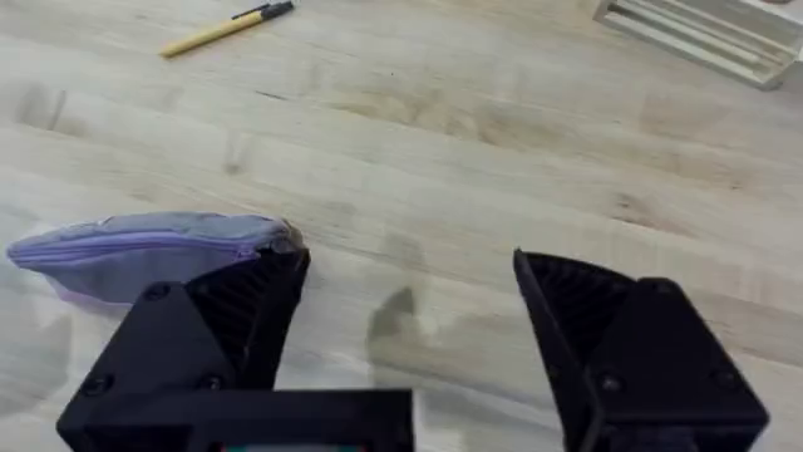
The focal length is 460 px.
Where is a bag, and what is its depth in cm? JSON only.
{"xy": [102, 259], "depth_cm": 35.1}
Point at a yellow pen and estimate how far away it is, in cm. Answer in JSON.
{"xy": [182, 45], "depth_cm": 48.1}
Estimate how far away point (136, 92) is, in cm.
47.7
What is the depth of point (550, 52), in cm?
46.8
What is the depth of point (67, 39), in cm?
49.6
